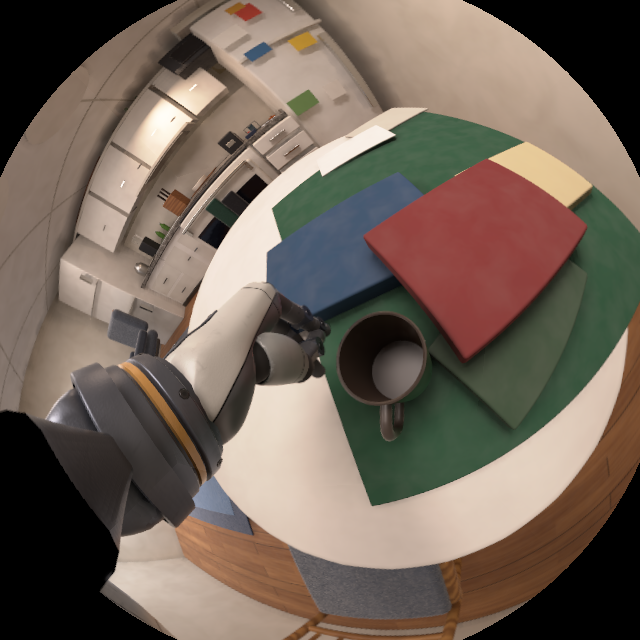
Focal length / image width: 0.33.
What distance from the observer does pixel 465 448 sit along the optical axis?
16.4cm

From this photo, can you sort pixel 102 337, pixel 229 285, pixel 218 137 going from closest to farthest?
pixel 229 285 → pixel 218 137 → pixel 102 337

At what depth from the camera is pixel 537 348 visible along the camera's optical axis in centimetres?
13.4

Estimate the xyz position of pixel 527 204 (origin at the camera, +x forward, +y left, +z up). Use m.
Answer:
(0.146, -0.267, 0.149)

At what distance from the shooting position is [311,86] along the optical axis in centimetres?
110.8

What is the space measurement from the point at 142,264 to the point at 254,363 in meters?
3.604

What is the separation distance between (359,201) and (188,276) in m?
3.241

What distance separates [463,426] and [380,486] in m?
0.125

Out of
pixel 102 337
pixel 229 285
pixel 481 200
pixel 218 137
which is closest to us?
pixel 481 200

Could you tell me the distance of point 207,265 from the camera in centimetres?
276.3

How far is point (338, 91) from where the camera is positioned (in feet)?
3.729

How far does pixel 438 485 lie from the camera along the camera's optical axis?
0.162 meters

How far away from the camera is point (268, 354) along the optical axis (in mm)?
97

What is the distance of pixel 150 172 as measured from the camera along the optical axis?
1.432 m

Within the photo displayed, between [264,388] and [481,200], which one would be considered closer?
[481,200]

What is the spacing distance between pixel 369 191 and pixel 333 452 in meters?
0.444

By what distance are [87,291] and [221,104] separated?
3.299 metres

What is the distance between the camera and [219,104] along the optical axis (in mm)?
1604

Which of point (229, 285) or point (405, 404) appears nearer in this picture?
point (405, 404)

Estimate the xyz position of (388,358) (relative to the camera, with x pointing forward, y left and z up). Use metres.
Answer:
(0.254, -0.086, -0.049)

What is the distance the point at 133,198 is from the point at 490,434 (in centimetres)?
355.3

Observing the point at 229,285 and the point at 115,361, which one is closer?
the point at 229,285

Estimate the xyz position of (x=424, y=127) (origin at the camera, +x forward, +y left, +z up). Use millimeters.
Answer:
(376, -304, 560)
